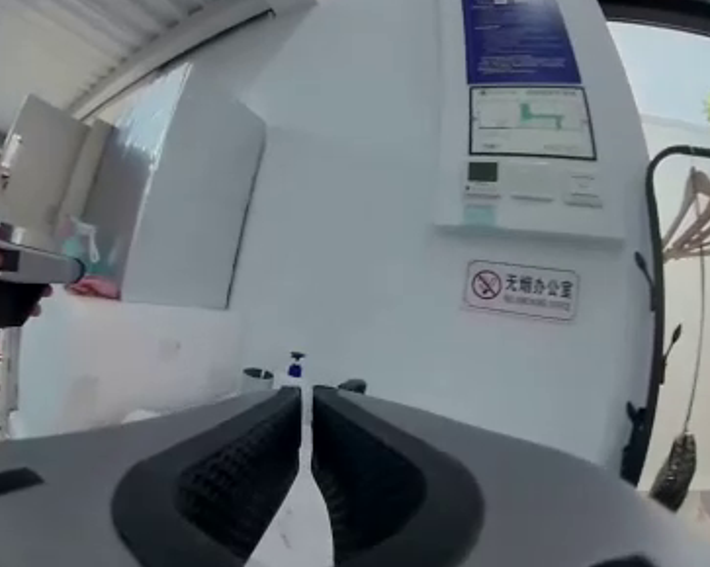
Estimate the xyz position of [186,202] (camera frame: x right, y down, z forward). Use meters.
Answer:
(-0.449, -0.211, 0.688)

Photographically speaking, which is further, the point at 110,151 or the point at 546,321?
the point at 110,151

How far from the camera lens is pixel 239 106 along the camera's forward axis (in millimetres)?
785

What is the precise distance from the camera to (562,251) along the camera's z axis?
601mm

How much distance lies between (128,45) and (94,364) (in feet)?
7.47

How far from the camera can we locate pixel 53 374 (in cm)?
38.2

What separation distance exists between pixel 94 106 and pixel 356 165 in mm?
2559

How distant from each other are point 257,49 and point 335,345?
1.30 meters

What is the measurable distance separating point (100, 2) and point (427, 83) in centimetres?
205.9

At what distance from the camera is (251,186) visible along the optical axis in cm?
91.4

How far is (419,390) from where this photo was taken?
0.68m

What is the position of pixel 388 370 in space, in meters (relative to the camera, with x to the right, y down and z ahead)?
(0.081, 0.208, 0.708)

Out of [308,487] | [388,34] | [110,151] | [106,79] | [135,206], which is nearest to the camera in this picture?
[308,487]

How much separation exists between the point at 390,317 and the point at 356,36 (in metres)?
0.98

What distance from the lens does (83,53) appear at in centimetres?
123.9

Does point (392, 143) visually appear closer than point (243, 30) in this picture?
Yes

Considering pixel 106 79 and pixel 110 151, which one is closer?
pixel 110 151

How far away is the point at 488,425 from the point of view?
611 millimetres

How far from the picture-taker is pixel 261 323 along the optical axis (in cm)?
84.4

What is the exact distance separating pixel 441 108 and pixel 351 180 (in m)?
0.32

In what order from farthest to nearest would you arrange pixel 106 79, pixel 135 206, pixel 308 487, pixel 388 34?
pixel 106 79 > pixel 388 34 > pixel 135 206 > pixel 308 487

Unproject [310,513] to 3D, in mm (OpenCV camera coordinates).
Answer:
(-62, 386, 435)

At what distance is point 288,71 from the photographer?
3.091ft
